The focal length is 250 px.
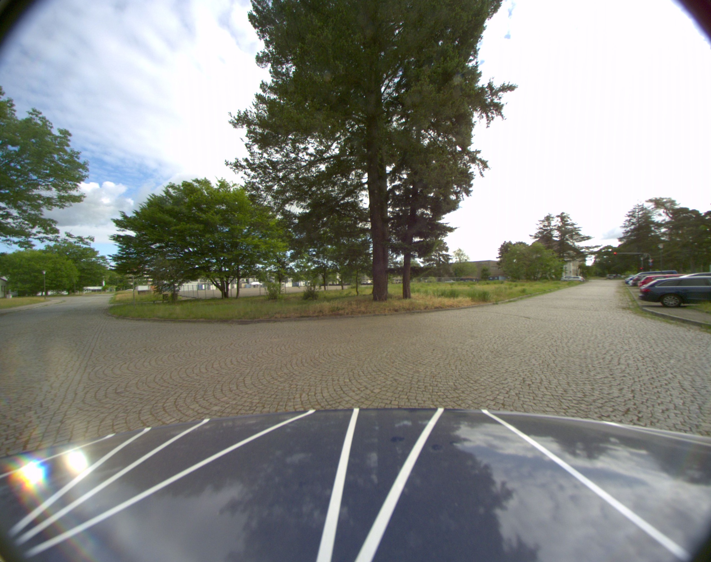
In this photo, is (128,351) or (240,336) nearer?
(128,351)

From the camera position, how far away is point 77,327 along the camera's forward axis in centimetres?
1192

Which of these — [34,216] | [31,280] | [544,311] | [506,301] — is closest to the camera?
[544,311]

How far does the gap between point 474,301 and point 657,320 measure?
7.55 meters

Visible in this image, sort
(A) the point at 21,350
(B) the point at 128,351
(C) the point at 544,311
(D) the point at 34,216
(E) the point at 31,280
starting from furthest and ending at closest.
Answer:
(E) the point at 31,280, (D) the point at 34,216, (C) the point at 544,311, (A) the point at 21,350, (B) the point at 128,351

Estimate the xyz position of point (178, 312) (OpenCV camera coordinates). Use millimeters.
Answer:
(-9609, 1556, 13425)

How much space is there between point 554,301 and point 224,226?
2917 centimetres

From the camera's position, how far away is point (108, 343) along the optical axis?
26.2ft

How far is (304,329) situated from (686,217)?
74557mm

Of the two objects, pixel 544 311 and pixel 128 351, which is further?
pixel 544 311

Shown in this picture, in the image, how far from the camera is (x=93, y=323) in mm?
13190

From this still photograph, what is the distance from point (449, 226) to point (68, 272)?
10551cm

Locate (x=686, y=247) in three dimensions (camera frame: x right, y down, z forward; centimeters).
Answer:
(6276, -698, 4752)

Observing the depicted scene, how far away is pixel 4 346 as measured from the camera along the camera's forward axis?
8065 mm

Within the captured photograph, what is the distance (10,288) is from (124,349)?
108m

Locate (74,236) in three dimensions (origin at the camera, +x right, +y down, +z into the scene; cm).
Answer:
(-2567, -433, 2267)

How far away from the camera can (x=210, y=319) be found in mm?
12121

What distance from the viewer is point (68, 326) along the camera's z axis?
12.4 meters

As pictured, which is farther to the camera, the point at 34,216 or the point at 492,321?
the point at 34,216

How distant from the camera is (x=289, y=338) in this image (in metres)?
7.99

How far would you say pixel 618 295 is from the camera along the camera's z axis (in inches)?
802

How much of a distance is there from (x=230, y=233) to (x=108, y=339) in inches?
640

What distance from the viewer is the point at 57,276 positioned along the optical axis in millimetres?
69633
